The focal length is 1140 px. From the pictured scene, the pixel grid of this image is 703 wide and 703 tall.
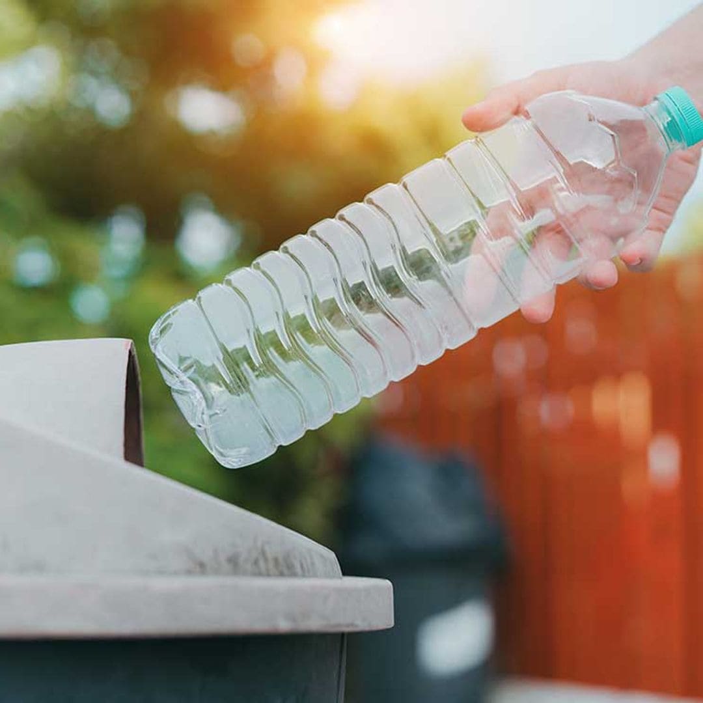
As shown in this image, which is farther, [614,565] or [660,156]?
[614,565]

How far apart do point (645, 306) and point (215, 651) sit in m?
4.68

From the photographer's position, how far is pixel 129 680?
98cm

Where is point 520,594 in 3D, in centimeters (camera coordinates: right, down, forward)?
(85, 122, 574)

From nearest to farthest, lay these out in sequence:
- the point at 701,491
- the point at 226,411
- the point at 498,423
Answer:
the point at 226,411 < the point at 701,491 < the point at 498,423

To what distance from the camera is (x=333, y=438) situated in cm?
536

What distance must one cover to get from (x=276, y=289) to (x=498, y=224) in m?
0.45

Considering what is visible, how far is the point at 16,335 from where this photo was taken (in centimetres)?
442

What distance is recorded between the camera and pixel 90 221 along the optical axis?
18.6 ft

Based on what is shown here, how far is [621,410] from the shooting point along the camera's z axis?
5473 millimetres

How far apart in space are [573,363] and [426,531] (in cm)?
131

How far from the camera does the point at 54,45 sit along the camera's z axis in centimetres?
533

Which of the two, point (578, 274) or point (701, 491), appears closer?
point (578, 274)

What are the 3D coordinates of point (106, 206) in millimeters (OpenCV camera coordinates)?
(-1211, -719, 5656)

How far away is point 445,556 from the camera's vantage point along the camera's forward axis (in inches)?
195

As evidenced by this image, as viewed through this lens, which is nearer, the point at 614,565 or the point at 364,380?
the point at 364,380

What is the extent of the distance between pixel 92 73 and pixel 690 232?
4.18 m

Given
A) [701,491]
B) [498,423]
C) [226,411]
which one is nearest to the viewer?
[226,411]

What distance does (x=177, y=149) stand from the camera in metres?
5.50

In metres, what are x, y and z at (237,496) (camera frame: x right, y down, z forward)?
(-0.53, 0.68, 5.32)

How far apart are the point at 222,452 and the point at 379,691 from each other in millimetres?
3496

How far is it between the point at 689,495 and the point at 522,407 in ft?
3.51

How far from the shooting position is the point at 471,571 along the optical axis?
508cm
